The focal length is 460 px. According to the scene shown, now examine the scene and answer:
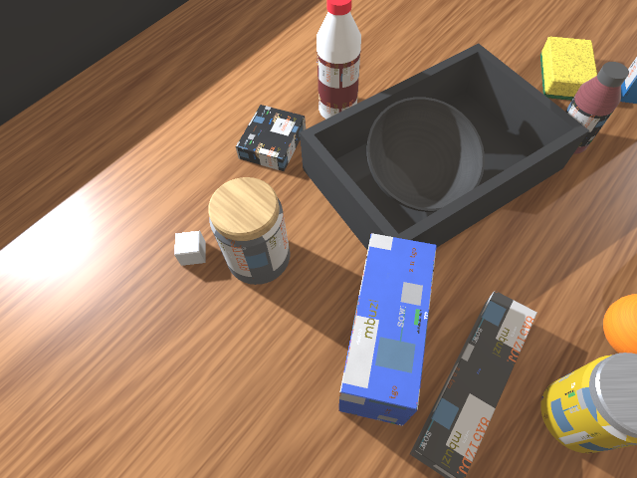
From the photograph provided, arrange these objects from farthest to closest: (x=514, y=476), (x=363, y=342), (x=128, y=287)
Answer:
(x=128, y=287) > (x=514, y=476) > (x=363, y=342)

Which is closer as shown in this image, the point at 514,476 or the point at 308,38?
the point at 514,476

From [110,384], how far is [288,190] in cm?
31.9

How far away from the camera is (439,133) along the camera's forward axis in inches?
23.79

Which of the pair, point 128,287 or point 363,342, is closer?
point 363,342

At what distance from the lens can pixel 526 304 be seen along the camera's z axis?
0.540m

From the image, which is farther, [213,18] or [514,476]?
[213,18]

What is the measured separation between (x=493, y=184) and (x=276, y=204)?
255 millimetres

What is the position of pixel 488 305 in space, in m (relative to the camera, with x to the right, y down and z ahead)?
(0.185, 0.072, 0.501)

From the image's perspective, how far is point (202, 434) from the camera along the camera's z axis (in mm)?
479

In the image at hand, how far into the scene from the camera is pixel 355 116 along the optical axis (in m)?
0.600

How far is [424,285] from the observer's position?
1.473ft

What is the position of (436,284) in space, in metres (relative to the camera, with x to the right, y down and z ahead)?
(0.143, 0.055, 0.556)

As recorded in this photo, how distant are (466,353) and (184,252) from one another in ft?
1.110

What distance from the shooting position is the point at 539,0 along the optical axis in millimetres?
820

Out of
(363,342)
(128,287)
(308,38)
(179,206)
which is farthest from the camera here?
(308,38)

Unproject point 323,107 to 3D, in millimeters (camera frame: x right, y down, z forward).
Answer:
(8, -194, 675)

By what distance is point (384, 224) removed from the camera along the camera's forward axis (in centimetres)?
51.2

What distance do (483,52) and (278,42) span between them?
0.338 m

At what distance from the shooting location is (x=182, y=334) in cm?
53.4

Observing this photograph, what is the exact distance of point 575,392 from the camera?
1.341 ft

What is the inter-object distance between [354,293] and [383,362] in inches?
5.83

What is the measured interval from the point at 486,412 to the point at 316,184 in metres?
0.347
